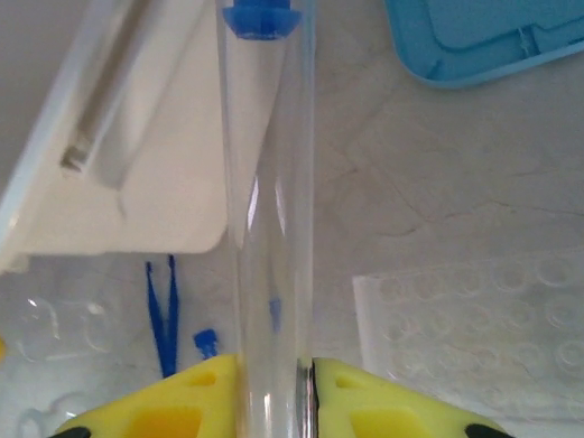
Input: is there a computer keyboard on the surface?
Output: No, there's no keyboard in view.
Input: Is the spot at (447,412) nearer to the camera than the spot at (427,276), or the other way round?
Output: The spot at (447,412)
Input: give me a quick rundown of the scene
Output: A clear tube with a blue stopper is upright in the view between two yellow gripper fingers, over a grey surface. A white tray or bin is at the upper left and part of a blue tray is at the upper right. Lower down there are blue tweezers, a small blue piece and clear plastic plates with round wells.
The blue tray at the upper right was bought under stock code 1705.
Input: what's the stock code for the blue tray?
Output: The blue tray's stock code is 1705.
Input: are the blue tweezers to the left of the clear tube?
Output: Yes, the blue tweezers are to the left of the tube.
